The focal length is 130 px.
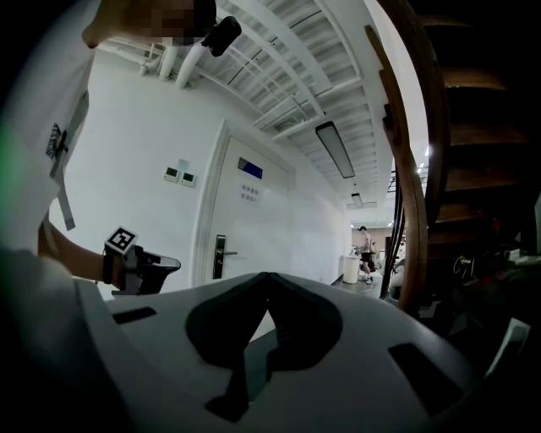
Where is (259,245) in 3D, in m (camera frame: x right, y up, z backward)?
(-0.097, -0.329, -1.208)

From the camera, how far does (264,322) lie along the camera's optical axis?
1.15 metres

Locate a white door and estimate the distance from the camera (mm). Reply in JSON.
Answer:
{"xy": [250, 227], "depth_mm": 1143}

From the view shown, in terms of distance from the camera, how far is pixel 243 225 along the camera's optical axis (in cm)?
108.9

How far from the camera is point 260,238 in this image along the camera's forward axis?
1220 millimetres

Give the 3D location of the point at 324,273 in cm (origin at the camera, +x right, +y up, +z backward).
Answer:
(113.1, -128.8, -238.0)

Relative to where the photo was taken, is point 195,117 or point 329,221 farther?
point 329,221

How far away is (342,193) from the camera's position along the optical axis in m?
3.48

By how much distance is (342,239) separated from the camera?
3638 millimetres

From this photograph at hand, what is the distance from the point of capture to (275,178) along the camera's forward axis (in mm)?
1456

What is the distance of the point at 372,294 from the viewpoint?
2029 millimetres

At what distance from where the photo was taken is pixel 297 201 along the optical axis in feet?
5.80

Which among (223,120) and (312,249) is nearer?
(223,120)

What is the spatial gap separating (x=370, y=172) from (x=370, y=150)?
0.78 m

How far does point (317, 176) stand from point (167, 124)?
2.43 meters

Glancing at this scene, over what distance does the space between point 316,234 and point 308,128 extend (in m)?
1.71

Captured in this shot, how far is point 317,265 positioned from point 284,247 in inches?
43.92

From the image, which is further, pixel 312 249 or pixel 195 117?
pixel 312 249
